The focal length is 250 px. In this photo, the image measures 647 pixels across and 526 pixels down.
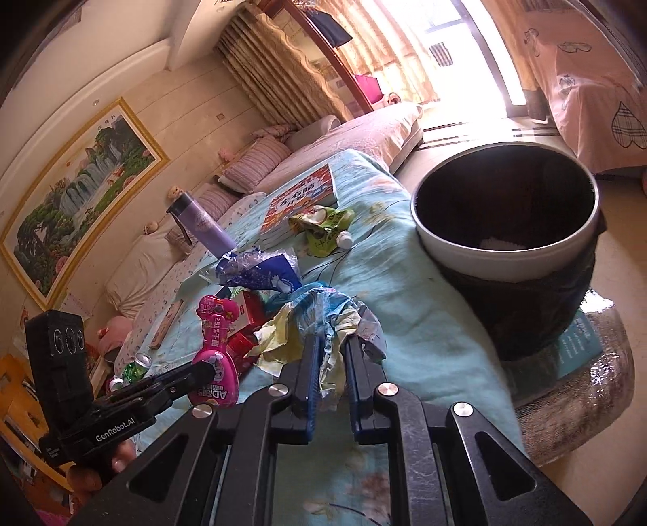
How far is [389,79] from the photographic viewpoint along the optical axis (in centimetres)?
260.7

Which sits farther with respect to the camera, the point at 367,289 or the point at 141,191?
the point at 141,191

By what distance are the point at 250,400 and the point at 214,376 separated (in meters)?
0.13

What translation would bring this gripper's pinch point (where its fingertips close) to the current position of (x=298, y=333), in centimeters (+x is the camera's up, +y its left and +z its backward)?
(0.6, 1.8, -0.2)

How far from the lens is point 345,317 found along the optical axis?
12.4 centimetres

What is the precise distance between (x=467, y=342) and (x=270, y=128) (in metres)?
2.97

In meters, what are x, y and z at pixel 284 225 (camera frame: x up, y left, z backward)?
(0.091, 0.077, -0.424)

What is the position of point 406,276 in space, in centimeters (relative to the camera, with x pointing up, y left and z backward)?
(0.0, -6.5, -20.2)

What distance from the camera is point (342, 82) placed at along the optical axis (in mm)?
2044

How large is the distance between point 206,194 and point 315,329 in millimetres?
2411

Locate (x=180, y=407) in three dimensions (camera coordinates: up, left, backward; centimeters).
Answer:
(-18.3, 21.0, -27.0)

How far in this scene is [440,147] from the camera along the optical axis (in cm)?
150.6

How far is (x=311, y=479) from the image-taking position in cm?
12.9

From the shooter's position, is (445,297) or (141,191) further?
(141,191)

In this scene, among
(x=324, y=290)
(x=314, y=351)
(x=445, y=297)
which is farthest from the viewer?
(x=445, y=297)

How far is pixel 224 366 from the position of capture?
18.0 cm

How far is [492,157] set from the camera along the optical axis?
23.4 cm

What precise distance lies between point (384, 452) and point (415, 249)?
0.17 meters

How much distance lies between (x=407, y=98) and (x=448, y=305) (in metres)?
3.75

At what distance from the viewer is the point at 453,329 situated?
0.479ft

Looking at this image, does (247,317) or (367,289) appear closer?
(367,289)

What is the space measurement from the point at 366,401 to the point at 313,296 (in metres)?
0.08

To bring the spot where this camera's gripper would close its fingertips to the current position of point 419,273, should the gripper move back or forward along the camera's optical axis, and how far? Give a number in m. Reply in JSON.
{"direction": "forward", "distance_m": 0.065}

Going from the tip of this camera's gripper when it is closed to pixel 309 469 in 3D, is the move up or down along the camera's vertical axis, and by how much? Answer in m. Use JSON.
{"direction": "down", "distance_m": 0.097}

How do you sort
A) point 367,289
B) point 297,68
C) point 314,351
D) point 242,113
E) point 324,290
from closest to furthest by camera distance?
point 314,351 → point 324,290 → point 367,289 → point 297,68 → point 242,113

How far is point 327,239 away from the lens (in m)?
0.32

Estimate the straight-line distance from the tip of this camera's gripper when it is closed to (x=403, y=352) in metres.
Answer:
0.06
